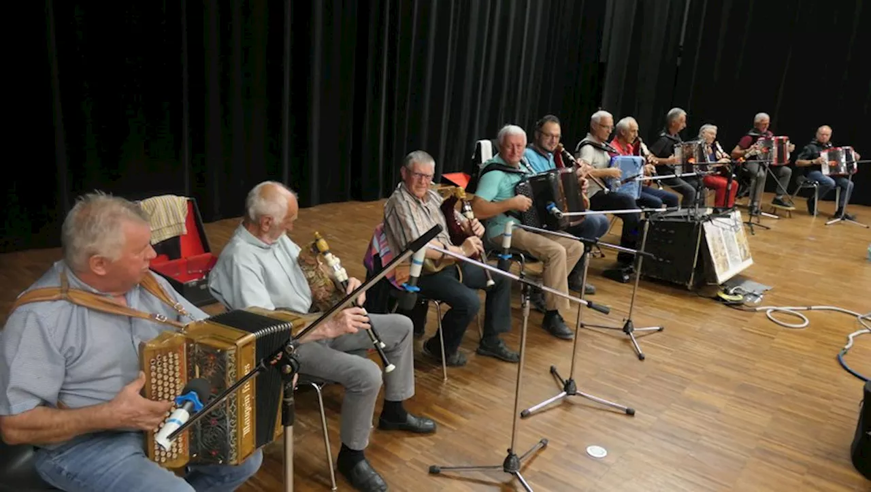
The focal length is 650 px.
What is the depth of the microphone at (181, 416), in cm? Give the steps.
Edges: (208, 381), (156, 443)
Actual size parallel to the image plane ~ 20.2 cm
Size in pixels = sqrt((208 - 156)**2 + (443 - 381)**2) = 81 px
Distance = focal length * actual size / size in pixels = 650 * 20.2 / 81 = 162.1 cm
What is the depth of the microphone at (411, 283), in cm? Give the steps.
Edges: (423, 246), (408, 310)
Actual size parallel to the image plane ~ 19.2 cm
Size in pixels = sqrt((423 - 408)**2 + (310 - 246)**2) = 66 px
Distance = focal length * actual size / size in pixels = 650 * 19.2 / 66 = 189.1 cm
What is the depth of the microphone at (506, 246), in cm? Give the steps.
Edges: (511, 221), (502, 270)
Actual size parallel to the image plane ~ 26.8 cm
Size in pixels = sqrt((511 - 502)**2 + (270 - 221)**2) = 50 px
Distance = focal length * actual size / size in pixels = 650 * 26.8 / 50 = 348.4 cm
